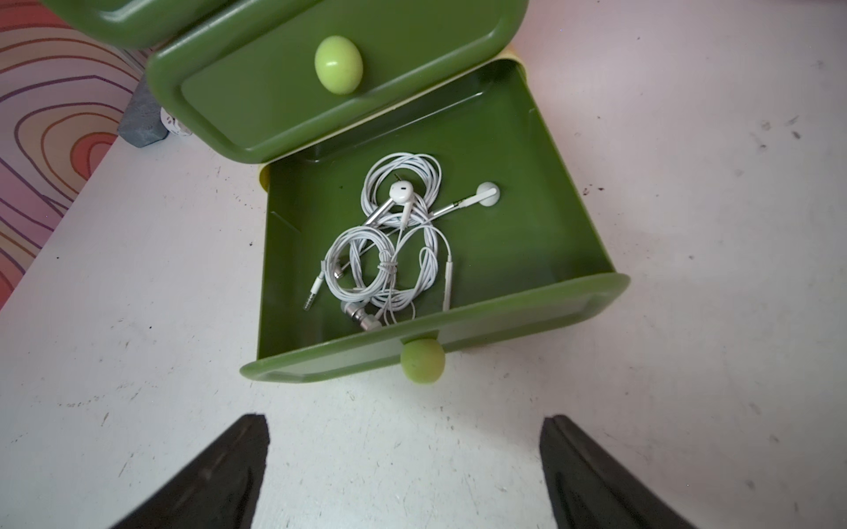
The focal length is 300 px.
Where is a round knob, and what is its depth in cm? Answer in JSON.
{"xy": [336, 56], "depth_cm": 14.5}
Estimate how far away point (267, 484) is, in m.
0.200
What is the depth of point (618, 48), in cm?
24.3
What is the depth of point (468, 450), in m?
0.171
